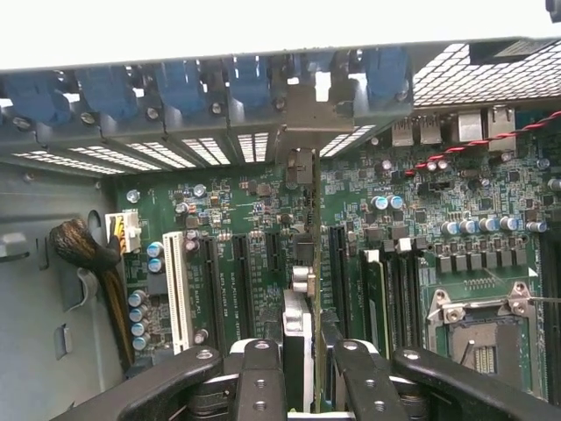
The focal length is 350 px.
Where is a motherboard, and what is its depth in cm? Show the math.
Pixel: (431, 267)
Opposite edges: (127, 284), (540, 263)
Apparent size = sqrt((540 - 127)^2 + (284 - 263)^2) = 414 px
Real size: about 27.4 cm
Distance from the camera = focal length * real size / apparent size = 350 * 27.4 / 414 = 23.2 cm
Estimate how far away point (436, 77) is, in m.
0.14
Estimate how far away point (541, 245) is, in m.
0.23
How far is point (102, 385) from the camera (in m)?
0.19
